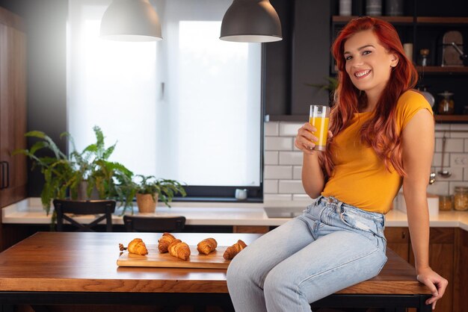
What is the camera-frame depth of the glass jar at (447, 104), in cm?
480.5
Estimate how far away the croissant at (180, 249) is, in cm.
241.2
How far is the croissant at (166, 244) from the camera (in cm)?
251.8
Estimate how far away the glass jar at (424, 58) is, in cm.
480.5
